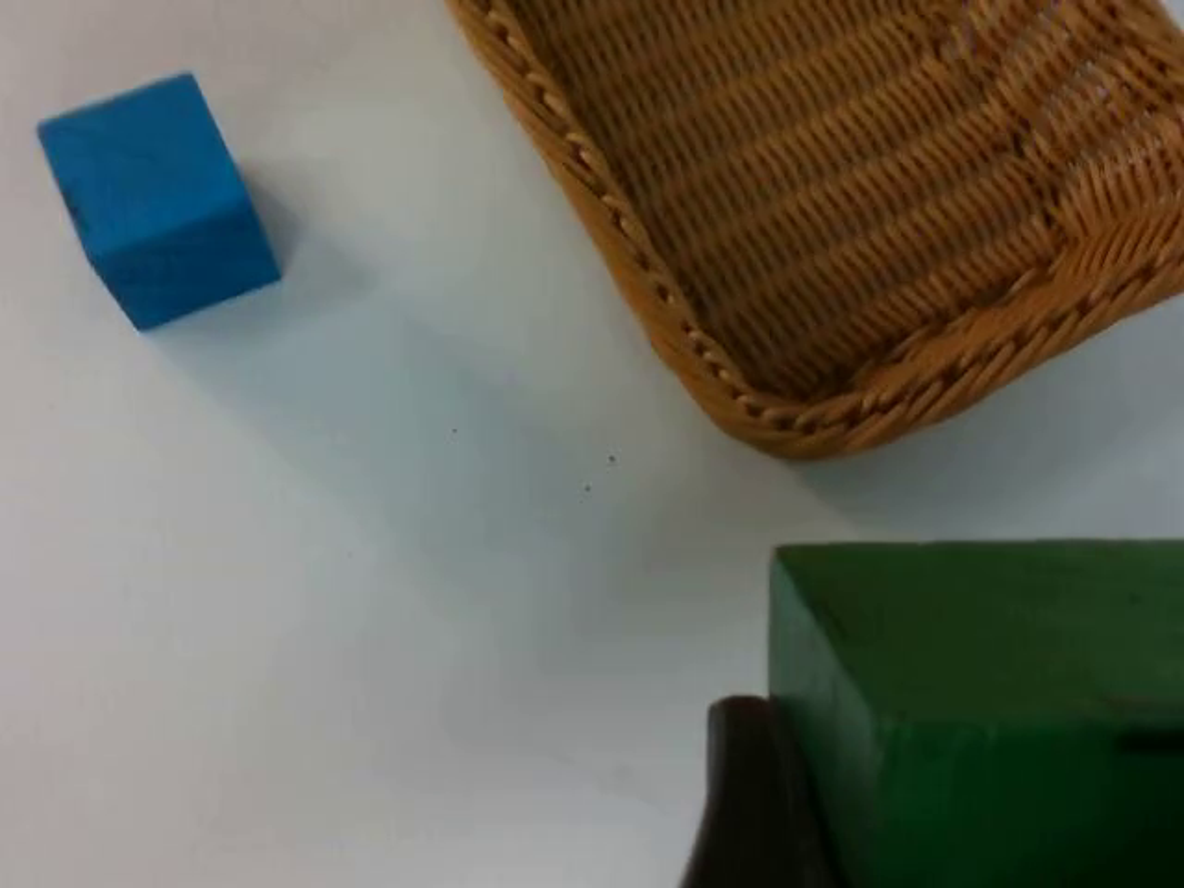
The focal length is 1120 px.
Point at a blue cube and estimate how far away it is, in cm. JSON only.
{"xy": [174, 241], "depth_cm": 33.0}
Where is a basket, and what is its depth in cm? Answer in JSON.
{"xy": [857, 208], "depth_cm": 38.6}
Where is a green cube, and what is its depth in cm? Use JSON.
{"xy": [981, 698], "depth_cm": 8.2}
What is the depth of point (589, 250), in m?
0.387
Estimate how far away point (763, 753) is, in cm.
10.1
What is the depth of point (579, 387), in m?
0.370
